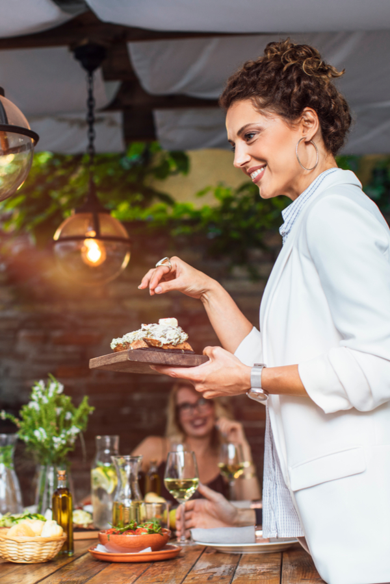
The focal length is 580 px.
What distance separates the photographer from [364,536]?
3.00 feet

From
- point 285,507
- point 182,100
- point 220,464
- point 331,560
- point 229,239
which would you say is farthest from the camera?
point 229,239

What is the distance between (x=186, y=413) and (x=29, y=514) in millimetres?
1427

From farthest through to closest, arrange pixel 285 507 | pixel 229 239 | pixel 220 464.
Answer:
pixel 229 239 → pixel 220 464 → pixel 285 507

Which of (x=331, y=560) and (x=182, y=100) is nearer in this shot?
(x=331, y=560)

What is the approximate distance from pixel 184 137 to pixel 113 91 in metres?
0.44

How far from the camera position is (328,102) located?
113 cm

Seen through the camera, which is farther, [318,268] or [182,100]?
[182,100]

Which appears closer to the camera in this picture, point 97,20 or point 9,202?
point 97,20

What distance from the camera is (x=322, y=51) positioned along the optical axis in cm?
203

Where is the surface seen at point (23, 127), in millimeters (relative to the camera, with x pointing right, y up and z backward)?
(-387, 372, -1305)

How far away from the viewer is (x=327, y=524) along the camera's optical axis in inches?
37.0

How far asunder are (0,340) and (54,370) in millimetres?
378

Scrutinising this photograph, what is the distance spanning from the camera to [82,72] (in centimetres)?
242

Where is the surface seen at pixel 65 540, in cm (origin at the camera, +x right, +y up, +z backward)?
(-31, -60, -138)

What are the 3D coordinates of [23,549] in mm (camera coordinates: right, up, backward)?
(-386, -580, -1296)

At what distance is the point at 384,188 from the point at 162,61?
1945 mm

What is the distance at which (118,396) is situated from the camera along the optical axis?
337 centimetres

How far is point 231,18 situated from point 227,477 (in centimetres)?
154

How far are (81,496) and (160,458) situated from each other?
0.81 metres

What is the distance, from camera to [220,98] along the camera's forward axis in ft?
4.14

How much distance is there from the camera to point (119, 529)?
1346 mm

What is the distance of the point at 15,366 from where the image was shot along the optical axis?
3.44 metres
